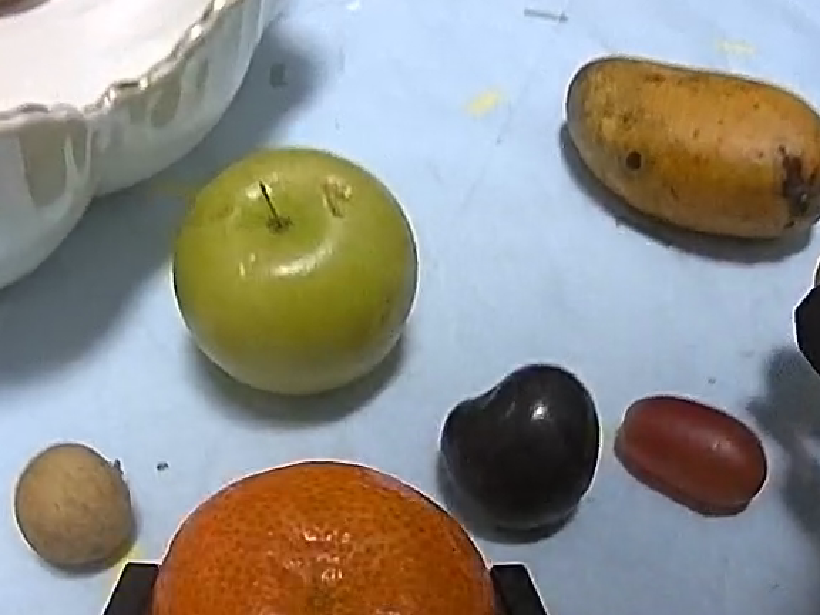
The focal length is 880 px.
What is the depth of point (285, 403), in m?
0.18
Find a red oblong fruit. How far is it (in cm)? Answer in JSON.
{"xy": [689, 453], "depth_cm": 15.4}
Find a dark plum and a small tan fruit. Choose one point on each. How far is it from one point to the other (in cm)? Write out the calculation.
Dark plum: pixel (521, 449), depth: about 14.7 cm
Small tan fruit: pixel (73, 504), depth: about 15.0 cm
Offset across the image: about 7.9 cm
Depth offset = 15.0 - 14.7 = 0.3 cm
Total distance = sqrt(offset across the image^2 + depth offset^2) = sqrt(7.9^2 + 0.3^2) = 7.9 cm
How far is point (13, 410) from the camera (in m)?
0.18
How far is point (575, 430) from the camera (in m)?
0.15
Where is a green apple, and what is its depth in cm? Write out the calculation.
Location: (296, 271)
Edge pixels: (294, 147), (294, 397)
Apparent size = 397 - 147 = 250 px
Actual size: about 4.8 cm
Distance from the camera = focal length * actual size / apparent size = 880 * 4.8 / 250 = 16.9 cm
